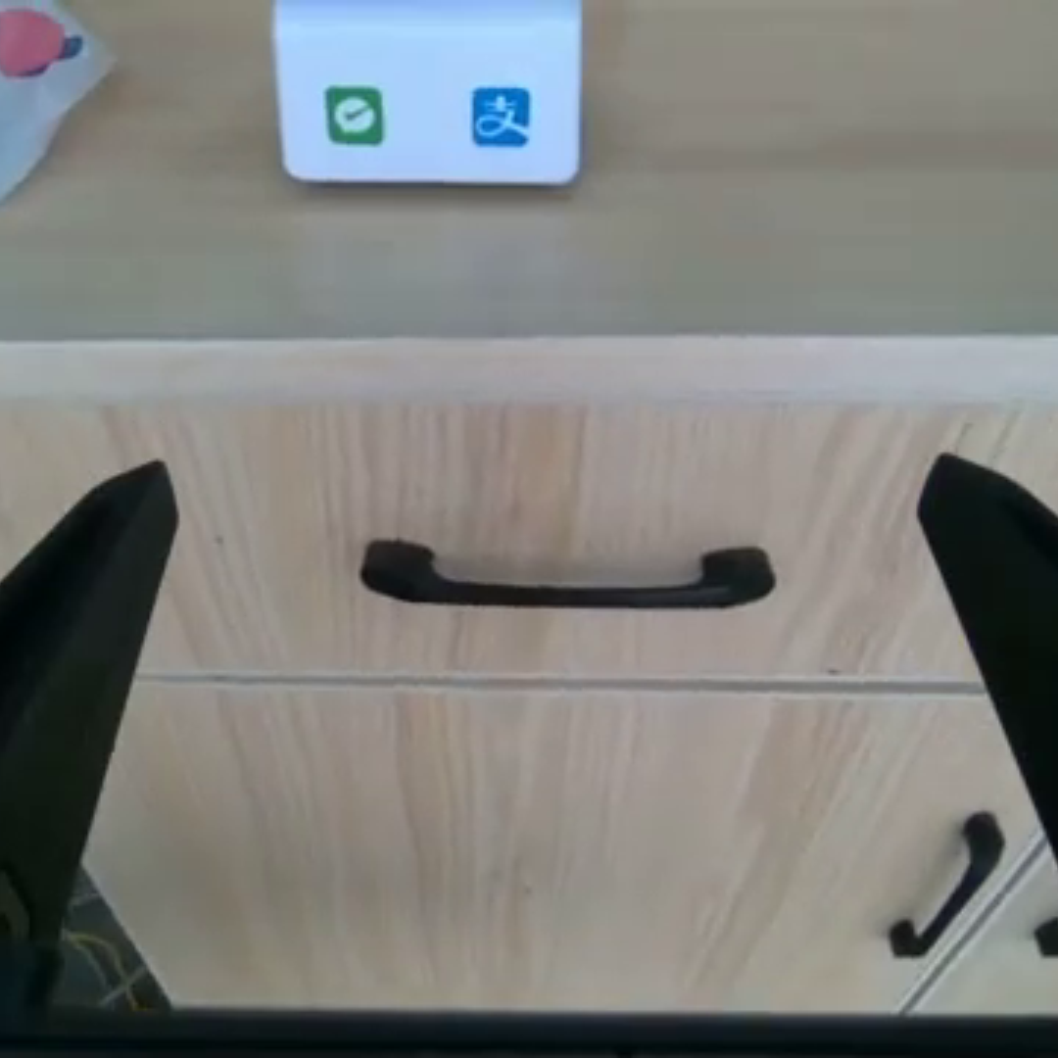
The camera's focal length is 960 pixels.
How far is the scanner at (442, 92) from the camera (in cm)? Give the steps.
Physical span ≈ 9.2 cm
Edge pixels: (277, 92), (580, 92)
Span in the image = 580 − 277 = 303 px
Distance from the camera = focal length × physical span / span in the image = 960 × 9.2 / 303 = 29.1 cm
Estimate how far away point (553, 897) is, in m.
0.510
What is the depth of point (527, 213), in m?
0.305
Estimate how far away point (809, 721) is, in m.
0.395
